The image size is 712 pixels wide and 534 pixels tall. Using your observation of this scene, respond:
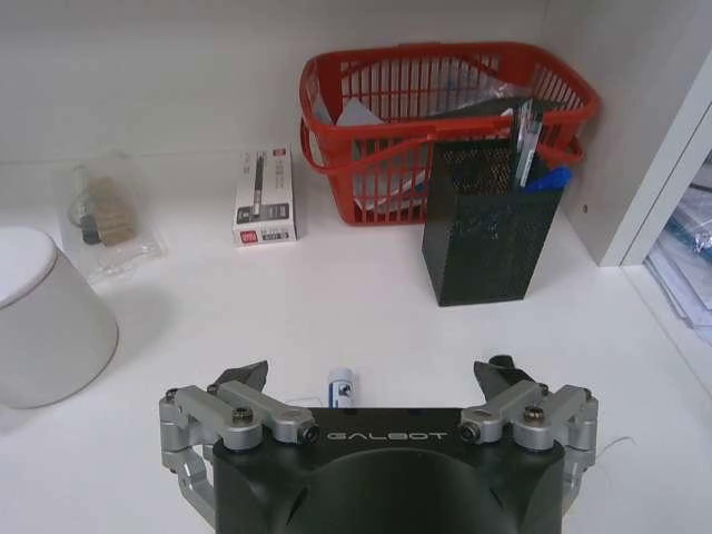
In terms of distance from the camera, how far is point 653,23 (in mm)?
299

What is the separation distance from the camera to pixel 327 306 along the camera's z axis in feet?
1.182

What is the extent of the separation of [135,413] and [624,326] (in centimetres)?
36.8

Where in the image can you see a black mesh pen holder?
[486,227]

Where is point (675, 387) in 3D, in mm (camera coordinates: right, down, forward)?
(224, 81, 298)

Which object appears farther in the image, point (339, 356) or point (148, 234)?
point (148, 234)

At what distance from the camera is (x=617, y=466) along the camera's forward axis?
0.264m

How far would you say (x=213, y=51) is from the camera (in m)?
0.462

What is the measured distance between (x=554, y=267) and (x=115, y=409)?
367mm

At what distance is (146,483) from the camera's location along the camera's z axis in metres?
0.266

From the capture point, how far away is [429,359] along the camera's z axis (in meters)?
0.321

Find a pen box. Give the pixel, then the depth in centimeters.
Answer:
(265, 199), 42.8 centimeters

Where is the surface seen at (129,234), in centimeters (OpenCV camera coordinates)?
(-21.9, -3.5, 42.9)

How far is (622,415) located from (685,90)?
0.213 meters

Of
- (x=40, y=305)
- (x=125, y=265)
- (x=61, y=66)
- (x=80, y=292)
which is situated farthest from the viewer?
(x=61, y=66)

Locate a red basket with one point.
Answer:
(445, 111)

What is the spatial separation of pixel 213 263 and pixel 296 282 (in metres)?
0.084

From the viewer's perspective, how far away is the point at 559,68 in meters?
0.412

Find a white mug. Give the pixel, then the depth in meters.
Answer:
(45, 317), 0.271 meters

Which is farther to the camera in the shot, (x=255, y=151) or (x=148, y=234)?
(x=255, y=151)

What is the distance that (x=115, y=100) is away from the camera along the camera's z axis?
0.493 m
